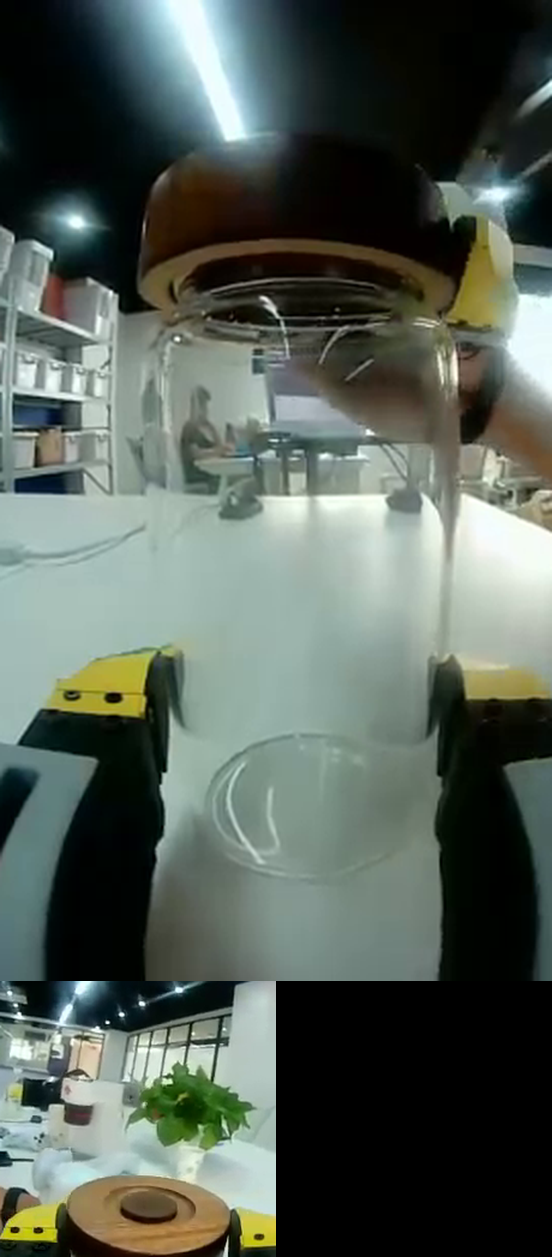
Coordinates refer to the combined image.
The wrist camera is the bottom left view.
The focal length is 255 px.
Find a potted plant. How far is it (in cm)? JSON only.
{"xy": [190, 1117], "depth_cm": 69.7}
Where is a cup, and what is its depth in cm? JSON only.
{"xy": [78, 1127], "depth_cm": 59.6}
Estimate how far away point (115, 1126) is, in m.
0.675
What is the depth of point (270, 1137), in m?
2.827
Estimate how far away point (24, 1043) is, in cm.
562.2
